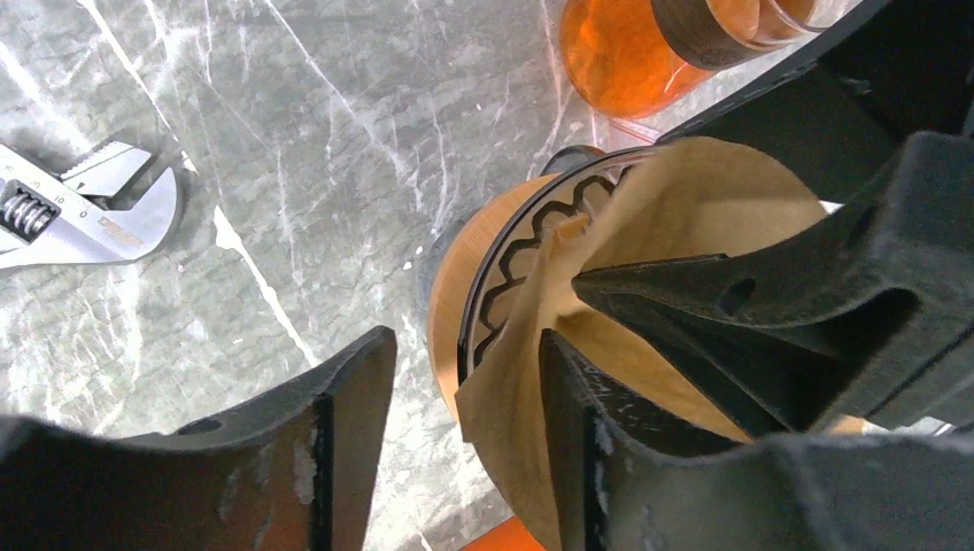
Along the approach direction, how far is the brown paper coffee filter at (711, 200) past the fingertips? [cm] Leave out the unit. 2.0
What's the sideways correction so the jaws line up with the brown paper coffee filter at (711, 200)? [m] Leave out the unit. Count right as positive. +0.066
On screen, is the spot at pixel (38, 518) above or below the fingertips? below
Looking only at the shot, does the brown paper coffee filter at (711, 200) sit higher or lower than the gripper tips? higher
